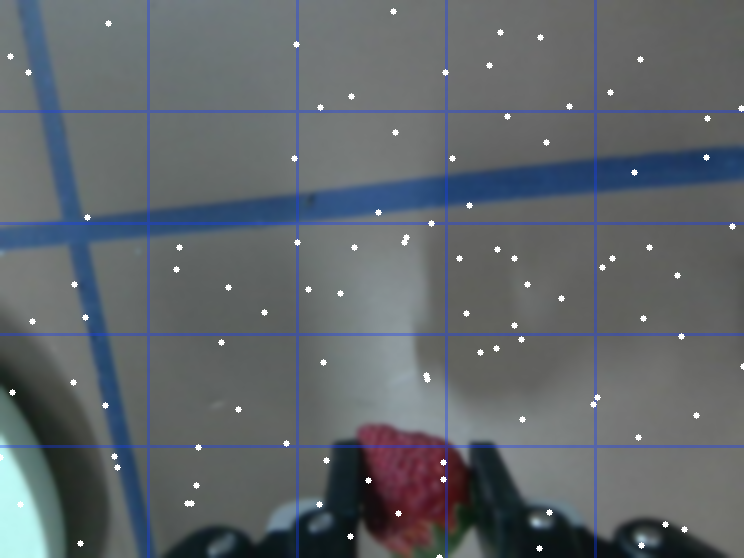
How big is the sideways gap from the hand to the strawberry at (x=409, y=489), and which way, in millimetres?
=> Left: 3 millimeters.
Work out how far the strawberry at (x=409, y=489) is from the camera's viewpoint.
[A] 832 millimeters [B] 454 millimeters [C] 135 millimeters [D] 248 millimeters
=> C
